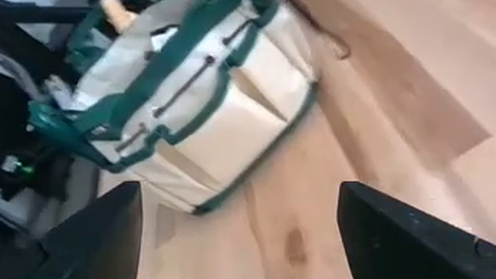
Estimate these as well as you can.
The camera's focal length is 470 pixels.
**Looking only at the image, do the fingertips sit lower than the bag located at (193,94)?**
yes

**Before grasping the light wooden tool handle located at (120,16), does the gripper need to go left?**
yes

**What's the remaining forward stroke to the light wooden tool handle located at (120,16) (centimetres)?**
36.2 centimetres

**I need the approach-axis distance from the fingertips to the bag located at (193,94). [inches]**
9.8 inches

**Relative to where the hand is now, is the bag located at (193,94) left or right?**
left

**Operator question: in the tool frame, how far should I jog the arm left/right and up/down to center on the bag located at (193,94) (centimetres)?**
left by 2.0 centimetres; down by 5.5 centimetres

